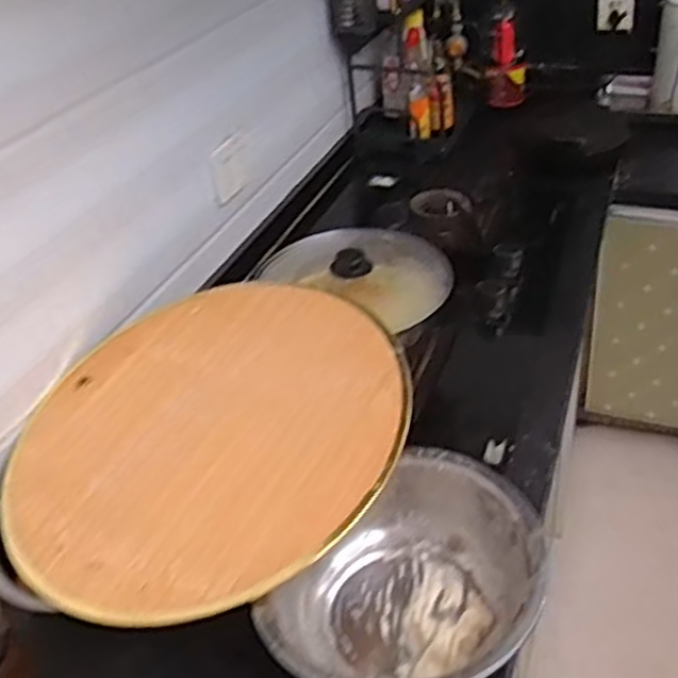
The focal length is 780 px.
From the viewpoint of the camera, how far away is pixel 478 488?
836 millimetres

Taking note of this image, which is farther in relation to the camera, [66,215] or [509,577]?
[66,215]

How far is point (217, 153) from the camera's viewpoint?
1.307m

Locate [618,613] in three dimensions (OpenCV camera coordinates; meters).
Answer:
(0.585, 0.568, 1.594)

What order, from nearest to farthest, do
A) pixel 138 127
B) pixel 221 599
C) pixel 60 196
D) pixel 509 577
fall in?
pixel 221 599 < pixel 509 577 < pixel 60 196 < pixel 138 127

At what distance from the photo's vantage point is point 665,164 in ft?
5.487

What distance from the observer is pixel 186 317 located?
3.463 feet

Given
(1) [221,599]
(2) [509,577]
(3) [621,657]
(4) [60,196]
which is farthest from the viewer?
(3) [621,657]

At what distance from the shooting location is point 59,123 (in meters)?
0.960

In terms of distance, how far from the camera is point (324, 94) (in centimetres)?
170.5

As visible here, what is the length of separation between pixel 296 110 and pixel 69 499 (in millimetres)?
1077

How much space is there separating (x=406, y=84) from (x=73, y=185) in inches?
38.81

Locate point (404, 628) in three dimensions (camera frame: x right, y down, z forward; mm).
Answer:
(71, 296, 811)

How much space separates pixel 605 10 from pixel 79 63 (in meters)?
1.440

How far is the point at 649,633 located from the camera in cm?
156.5

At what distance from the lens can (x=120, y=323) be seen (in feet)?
3.644

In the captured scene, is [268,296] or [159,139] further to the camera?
[159,139]

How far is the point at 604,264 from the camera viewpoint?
1722 mm

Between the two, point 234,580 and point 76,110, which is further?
point 76,110

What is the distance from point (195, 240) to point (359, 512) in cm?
61.4

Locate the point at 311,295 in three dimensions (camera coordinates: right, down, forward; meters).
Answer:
(-0.032, -0.058, 1.001)

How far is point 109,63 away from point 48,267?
27.7 centimetres

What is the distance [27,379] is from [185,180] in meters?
0.396
